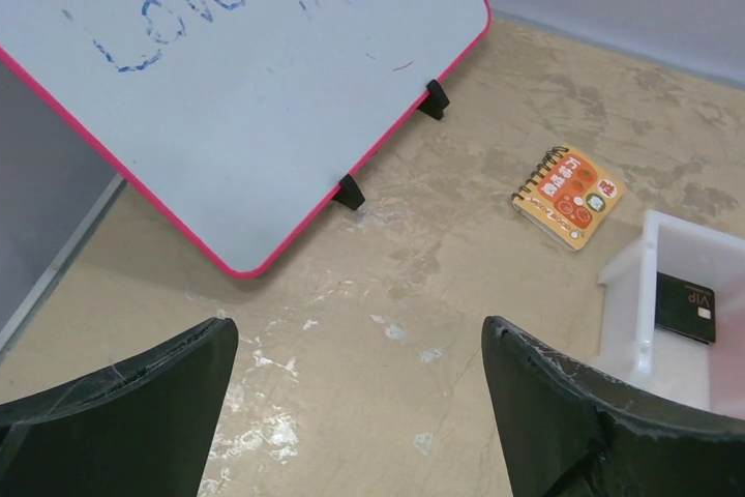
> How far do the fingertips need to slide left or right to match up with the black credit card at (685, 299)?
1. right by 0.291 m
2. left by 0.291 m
1. right by 0.291 m
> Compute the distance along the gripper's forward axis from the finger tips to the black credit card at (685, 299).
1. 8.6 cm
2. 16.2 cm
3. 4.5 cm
2. 16.2 cm
